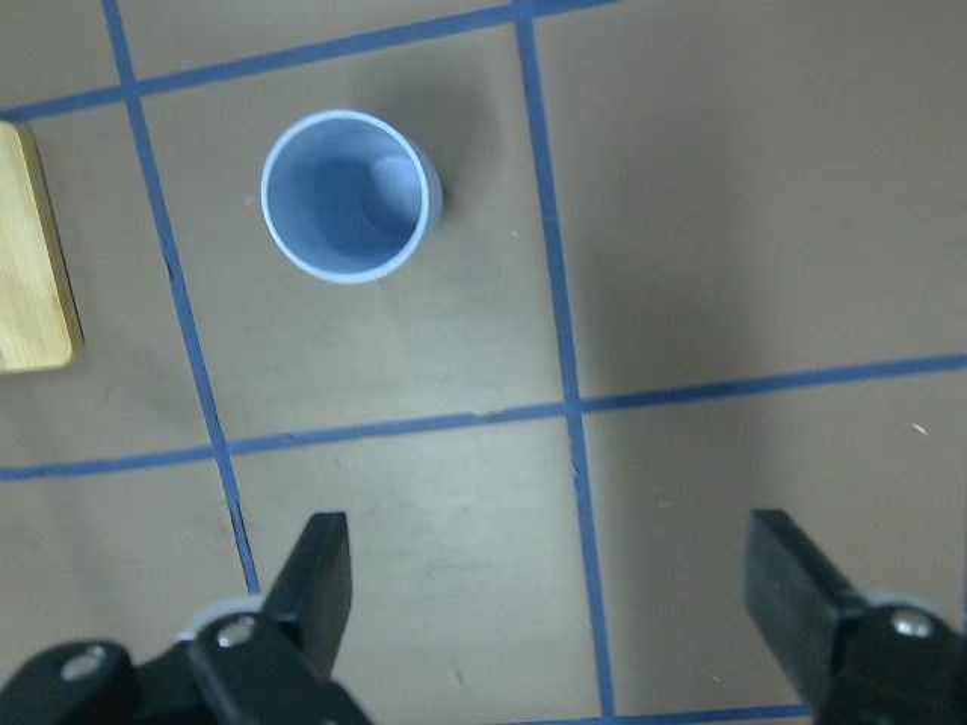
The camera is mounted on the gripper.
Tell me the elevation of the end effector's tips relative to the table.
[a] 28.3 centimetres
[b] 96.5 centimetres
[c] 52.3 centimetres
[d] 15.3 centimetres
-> a
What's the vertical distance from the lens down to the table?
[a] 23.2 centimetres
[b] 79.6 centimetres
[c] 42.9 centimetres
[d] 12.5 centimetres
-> c
